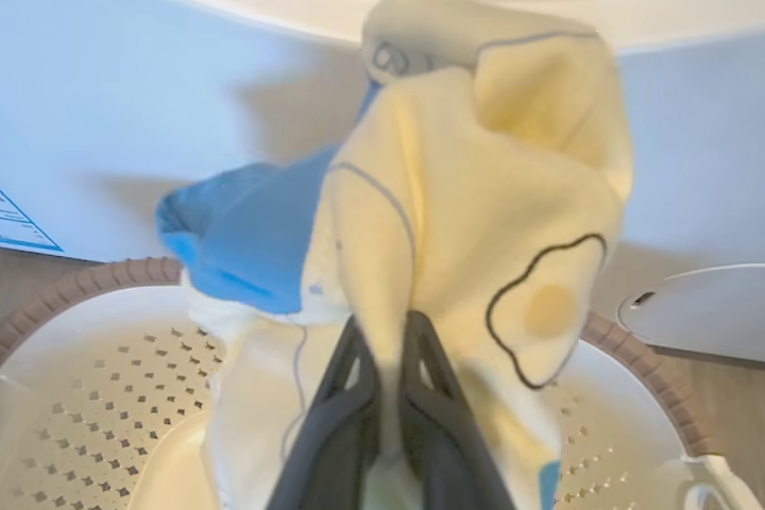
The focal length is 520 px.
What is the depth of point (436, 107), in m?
0.093
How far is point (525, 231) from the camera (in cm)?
9.3
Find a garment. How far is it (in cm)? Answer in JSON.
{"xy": [451, 217], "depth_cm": 9.2}
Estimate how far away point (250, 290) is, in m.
0.111
